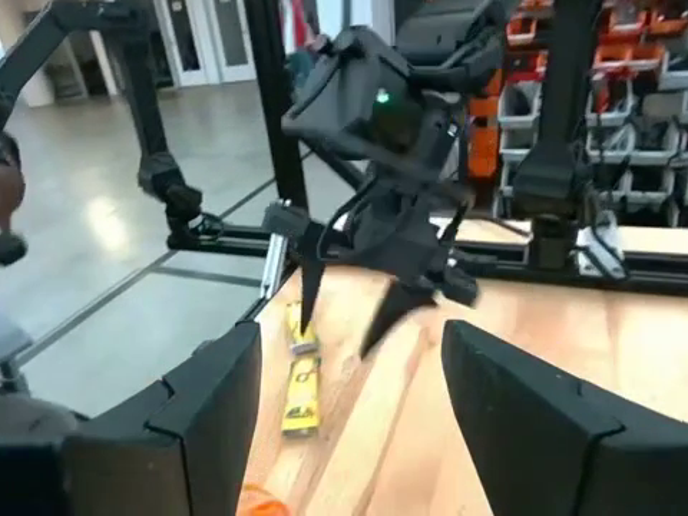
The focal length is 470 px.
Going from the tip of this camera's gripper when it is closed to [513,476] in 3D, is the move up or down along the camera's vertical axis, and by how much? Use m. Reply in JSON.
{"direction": "down", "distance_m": 0.017}

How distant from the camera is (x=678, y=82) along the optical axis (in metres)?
1.84

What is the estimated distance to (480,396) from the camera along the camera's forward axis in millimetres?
89

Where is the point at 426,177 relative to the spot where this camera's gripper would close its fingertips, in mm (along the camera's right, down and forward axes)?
(56, -77, 228)

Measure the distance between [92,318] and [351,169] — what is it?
2.08 m

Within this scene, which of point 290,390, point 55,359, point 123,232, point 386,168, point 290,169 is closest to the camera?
point 386,168

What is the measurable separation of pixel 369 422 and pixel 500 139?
6.623ft

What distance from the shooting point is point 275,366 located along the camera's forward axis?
54.1cm

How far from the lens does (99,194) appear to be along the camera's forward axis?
393.7cm

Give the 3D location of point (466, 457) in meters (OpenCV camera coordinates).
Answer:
(0.105, 0.174, 0.412)

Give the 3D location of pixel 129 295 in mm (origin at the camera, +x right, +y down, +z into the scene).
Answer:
(-1147, 203, 2387)

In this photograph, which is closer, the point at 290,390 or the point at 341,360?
the point at 290,390

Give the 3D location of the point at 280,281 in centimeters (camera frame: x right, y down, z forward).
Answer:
(-10.0, 3.6, 71.1)

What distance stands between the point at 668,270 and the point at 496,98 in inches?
83.91

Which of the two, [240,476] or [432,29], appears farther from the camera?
[432,29]

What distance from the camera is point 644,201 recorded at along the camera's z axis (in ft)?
6.84

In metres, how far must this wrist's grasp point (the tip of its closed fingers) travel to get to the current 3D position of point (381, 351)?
0.45

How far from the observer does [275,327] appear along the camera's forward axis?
1.993 feet

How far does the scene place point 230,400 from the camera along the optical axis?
76mm

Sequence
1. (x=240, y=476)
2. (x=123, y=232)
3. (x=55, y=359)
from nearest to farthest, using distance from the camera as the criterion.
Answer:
(x=240, y=476)
(x=55, y=359)
(x=123, y=232)

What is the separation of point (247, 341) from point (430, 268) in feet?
0.96

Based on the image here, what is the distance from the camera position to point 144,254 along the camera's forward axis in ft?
9.21

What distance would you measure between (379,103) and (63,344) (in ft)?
7.41

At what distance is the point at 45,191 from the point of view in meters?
4.13

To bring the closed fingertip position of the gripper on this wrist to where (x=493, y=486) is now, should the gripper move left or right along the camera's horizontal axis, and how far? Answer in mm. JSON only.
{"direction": "right", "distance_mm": 26}

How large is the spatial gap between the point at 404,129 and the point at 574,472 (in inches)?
10.90

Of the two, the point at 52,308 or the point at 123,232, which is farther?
the point at 123,232
